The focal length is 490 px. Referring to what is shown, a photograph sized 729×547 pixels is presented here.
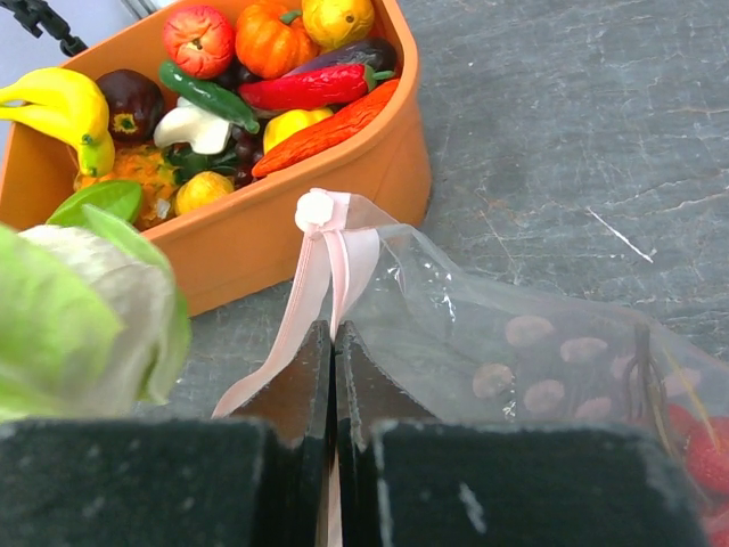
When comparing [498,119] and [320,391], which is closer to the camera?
[320,391]

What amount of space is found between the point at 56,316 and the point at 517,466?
10.7 centimetres

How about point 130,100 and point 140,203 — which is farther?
point 130,100

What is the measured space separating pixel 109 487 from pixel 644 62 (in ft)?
1.865

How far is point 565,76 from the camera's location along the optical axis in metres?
0.497

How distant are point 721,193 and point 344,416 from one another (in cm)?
43.8

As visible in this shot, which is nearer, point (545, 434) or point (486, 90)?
point (545, 434)

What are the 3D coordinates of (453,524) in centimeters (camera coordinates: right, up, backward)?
(0.5, -1.5, -3.0)

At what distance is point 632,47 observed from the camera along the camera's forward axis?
48.8cm

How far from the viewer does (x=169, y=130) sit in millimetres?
488

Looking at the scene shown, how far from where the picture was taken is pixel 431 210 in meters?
0.476

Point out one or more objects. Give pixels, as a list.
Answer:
- bag (497,308)

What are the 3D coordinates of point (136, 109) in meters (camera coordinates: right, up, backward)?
(-0.224, 0.160, -0.470)

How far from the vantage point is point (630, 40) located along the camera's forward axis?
0.492m

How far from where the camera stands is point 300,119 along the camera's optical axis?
41.9cm

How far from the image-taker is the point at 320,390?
9.2 cm

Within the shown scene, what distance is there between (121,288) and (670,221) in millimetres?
419

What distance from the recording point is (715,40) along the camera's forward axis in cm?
46.4
